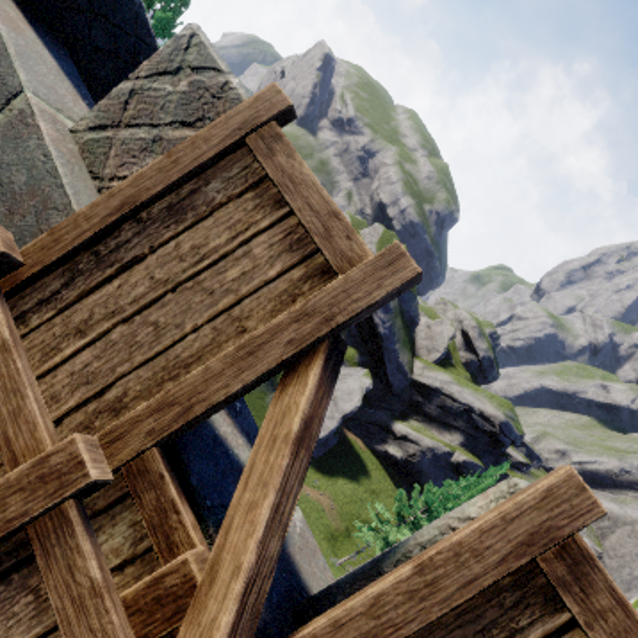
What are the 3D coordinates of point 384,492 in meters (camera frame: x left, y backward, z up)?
(-5.53, -54.88, -15.45)

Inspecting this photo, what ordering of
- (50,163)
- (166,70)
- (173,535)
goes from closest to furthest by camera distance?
(173,535) < (50,163) < (166,70)

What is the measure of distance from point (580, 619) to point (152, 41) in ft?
17.2

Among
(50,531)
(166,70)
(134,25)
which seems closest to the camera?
(50,531)

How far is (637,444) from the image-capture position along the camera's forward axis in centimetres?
7733

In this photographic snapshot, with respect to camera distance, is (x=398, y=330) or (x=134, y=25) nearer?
(x=134, y=25)

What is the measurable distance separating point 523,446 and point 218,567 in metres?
69.9

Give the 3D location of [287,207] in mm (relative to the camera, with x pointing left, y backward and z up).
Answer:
(141, -2361, 478)

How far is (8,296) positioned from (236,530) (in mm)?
1490

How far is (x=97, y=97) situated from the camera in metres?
5.20

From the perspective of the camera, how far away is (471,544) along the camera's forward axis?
76.8 inches

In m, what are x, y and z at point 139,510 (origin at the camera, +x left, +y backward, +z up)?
(0.67, -2.14, -0.70)

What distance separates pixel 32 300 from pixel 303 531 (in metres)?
1.72

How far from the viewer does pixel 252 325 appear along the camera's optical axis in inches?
89.2

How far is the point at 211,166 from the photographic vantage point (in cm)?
246

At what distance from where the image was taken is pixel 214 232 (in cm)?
238

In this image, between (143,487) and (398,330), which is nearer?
(143,487)

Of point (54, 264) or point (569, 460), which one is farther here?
point (569, 460)

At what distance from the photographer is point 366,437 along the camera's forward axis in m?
60.0

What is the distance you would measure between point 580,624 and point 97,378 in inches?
72.9

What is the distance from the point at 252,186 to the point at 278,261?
38 cm

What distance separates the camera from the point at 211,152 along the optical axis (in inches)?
95.1

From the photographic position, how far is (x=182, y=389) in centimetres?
220
